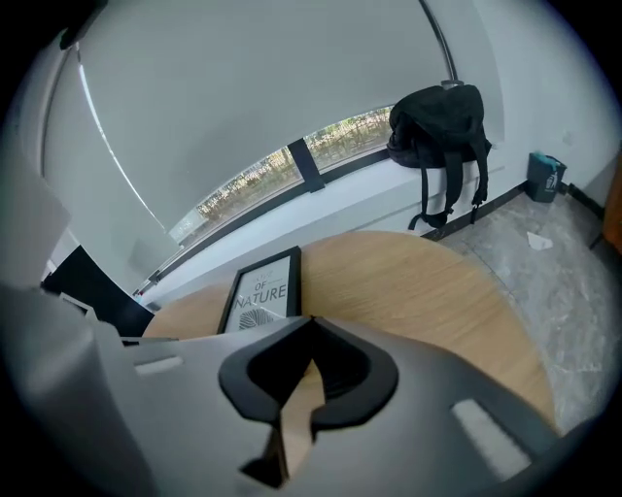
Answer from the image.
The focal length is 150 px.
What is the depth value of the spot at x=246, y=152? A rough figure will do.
About 50 cm
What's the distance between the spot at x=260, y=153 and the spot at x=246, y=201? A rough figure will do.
About 28 cm
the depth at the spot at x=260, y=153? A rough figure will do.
About 51 cm
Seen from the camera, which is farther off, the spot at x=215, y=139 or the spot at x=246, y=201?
The spot at x=246, y=201
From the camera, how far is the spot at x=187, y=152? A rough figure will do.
About 46 cm
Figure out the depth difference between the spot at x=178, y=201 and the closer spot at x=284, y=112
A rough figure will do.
About 13 cm
